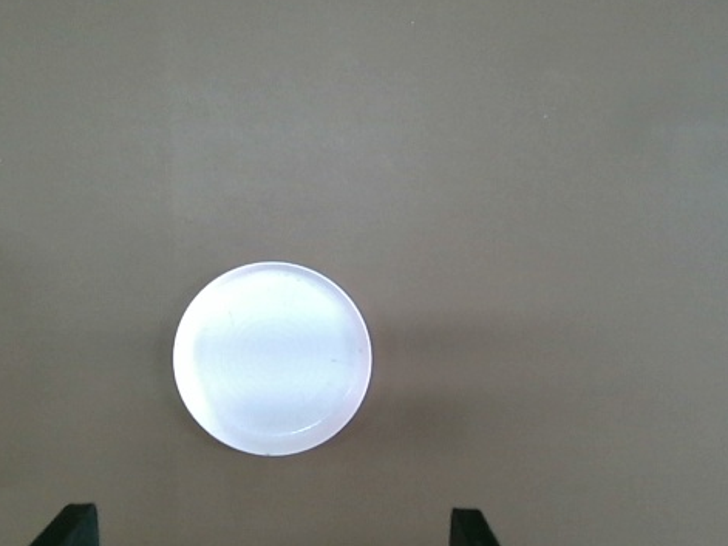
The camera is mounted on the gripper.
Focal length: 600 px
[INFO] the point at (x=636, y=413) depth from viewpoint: 610 mm
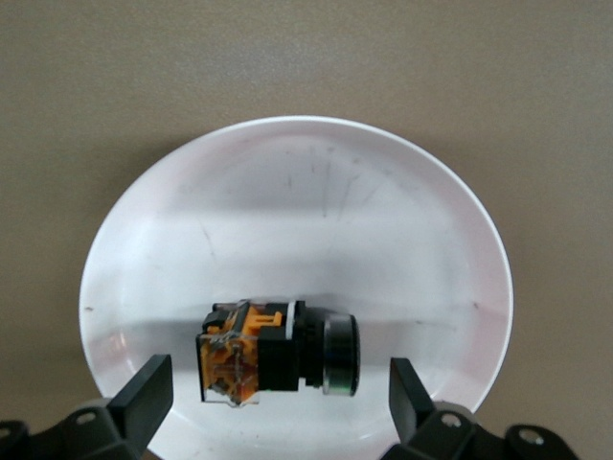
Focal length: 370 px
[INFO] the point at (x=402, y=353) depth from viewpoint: 185 mm
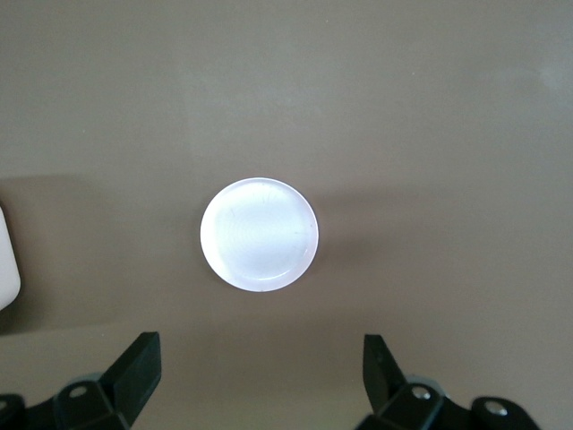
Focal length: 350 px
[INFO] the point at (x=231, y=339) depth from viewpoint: 599 mm
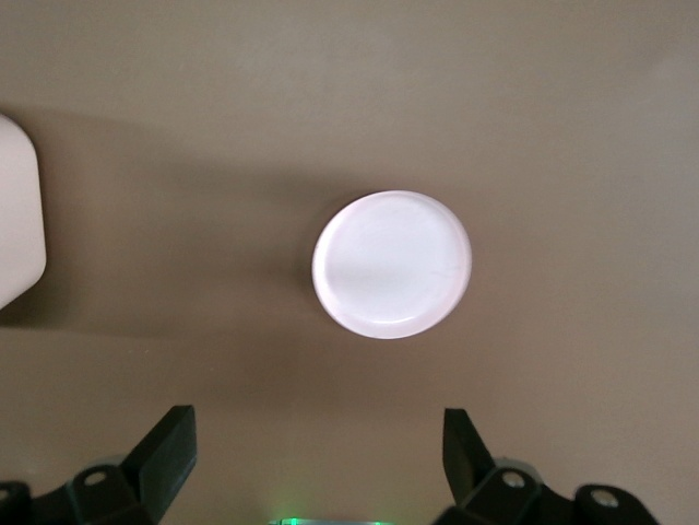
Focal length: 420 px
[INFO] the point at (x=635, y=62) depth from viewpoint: 460 mm
